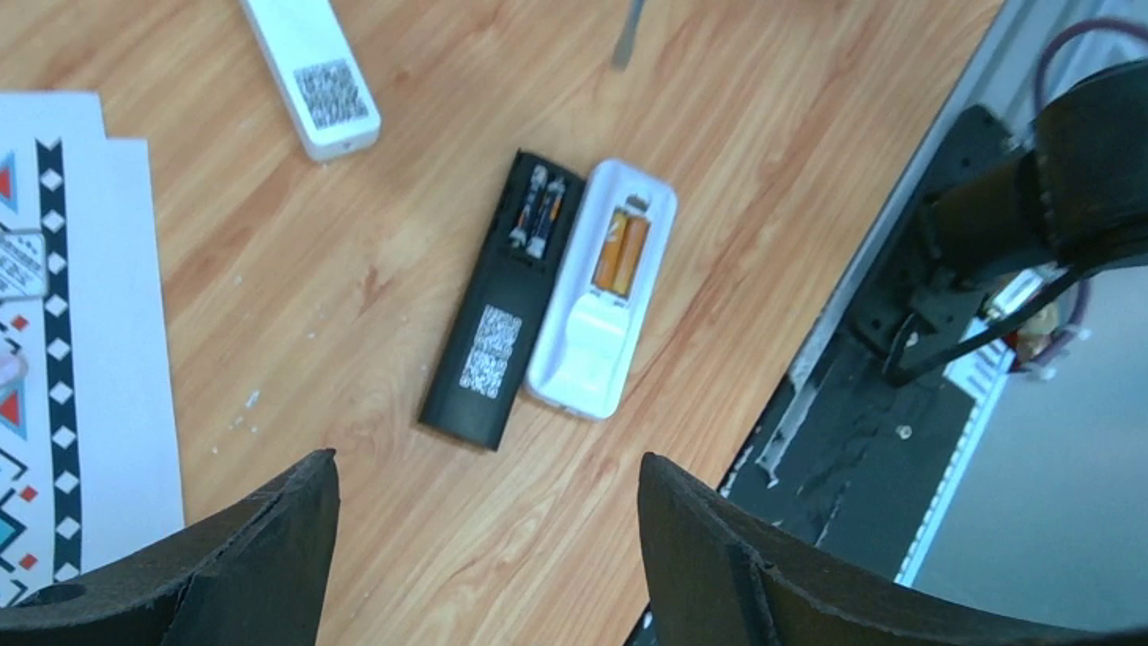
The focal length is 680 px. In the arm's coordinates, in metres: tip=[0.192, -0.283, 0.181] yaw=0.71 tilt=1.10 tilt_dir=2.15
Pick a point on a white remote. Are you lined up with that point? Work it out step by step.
White remote: at (602, 289)
Where the gripper would land if it went straight down: (393, 491)
Offset right in the picture ≈ 0.095 m
Offset up in the picture ≈ 0.099 m
Picture right, in the arm's axes = (cos(yaw), sin(yaw)) = (cos(0.71), sin(0.71)) = (0.758, 0.652)
Picture up, in the arm's axes = (-sin(yaw), cos(yaw)) = (-0.652, 0.758)
Move = offset right · picture right + offset up · picture up = 0.095 · (0.758, 0.652) + 0.099 · (-0.652, 0.758) = (0.007, 0.137) m
Target = tip + move = (0.192, -0.283) + (0.007, 0.137) = (0.199, -0.146) m
Length of the move = √(0.007² + 0.137²) = 0.137 m
Lined up (within 0.02 m)? 0.137 ≥ 0.02, so no
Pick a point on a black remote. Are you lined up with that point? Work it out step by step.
Black remote: at (504, 300)
Where the gripper would land if it went straight down: (393, 491)
Offset right in the picture ≈ 0.046 m
Offset up in the picture ≈ 0.091 m
Picture right, in the arm's axes = (cos(yaw), sin(yaw)) = (cos(0.71), sin(0.71)) = (0.758, 0.652)
Picture up, in the arm's axes = (-sin(yaw), cos(yaw)) = (-0.652, 0.758)
Move = offset right · picture right + offset up · picture up = 0.046 · (0.758, 0.652) + 0.091 · (-0.652, 0.758) = (-0.024, 0.099) m
Target = tip + move = (0.192, -0.283) + (-0.024, 0.099) = (0.168, -0.184) m
Length of the move = √((-0.024)² + 0.099²) = 0.102 m
Lined up (within 0.02 m)? 0.102 ≥ 0.02, so no
